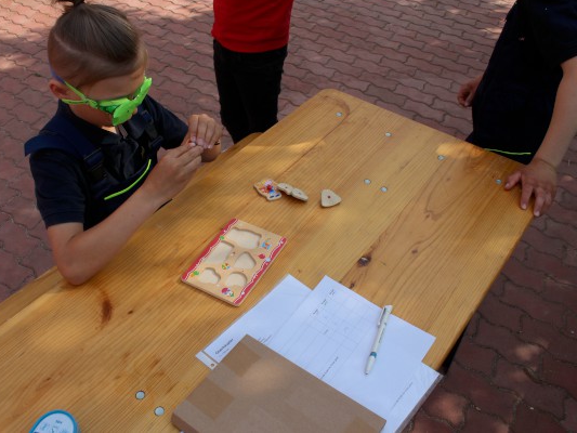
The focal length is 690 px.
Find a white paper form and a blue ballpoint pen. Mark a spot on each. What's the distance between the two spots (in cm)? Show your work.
White paper form: at (259, 319), depth ≈ 110.5 cm
Blue ballpoint pen: at (378, 338), depth ≈ 107.4 cm
Gap across the image ≈ 18.6 cm
Depth gap = 110.5 - 107.4 = 3.1 cm
Distance = √(gap across the image² + depth gap²) = √(18.6² + 3.1²) = 18.9 cm
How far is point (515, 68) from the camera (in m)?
1.413
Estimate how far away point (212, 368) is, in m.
1.040
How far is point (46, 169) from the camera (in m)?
1.209
